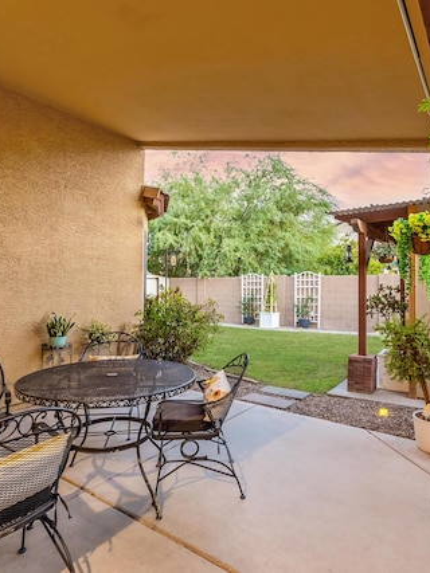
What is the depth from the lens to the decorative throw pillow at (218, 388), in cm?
306.6
